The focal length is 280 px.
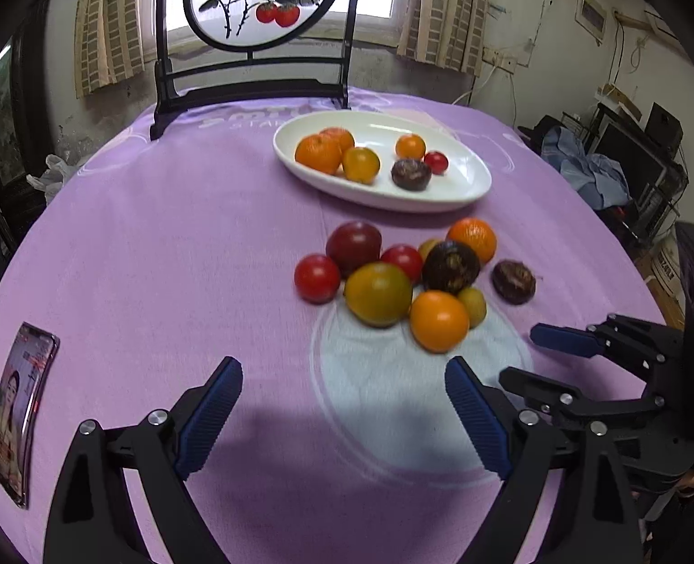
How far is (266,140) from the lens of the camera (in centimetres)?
32.8

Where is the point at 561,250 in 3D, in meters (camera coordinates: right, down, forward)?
(0.261, -0.039, 0.263)

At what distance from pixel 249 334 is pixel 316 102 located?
480mm

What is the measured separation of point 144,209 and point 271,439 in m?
0.253

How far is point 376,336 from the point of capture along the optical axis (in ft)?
0.566

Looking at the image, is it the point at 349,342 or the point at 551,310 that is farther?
the point at 551,310

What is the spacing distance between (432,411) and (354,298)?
0.269ft

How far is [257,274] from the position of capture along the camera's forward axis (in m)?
0.193

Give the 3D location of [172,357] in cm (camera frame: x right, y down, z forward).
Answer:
(-10.8, 4.7, 14.4)

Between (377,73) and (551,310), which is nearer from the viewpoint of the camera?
(551,310)

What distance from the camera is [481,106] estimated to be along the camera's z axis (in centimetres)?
99.3

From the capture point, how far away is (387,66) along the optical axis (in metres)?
0.867

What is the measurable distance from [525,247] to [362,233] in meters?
0.197

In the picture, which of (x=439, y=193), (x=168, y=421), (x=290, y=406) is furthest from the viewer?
(x=439, y=193)

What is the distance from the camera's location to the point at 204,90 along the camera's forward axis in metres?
0.379

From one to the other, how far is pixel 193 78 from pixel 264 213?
1.063 meters

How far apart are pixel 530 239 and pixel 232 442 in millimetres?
336

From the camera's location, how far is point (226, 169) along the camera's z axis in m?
0.279

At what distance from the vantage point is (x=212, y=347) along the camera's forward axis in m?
0.154

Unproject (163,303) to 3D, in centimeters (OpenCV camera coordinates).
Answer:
(-13.0, 1.5, 16.7)

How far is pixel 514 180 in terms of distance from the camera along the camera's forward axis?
35.2 cm

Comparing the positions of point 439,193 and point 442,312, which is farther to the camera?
point 439,193

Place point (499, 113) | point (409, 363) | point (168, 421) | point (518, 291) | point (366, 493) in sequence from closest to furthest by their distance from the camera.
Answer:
point (168, 421) → point (366, 493) → point (409, 363) → point (518, 291) → point (499, 113)
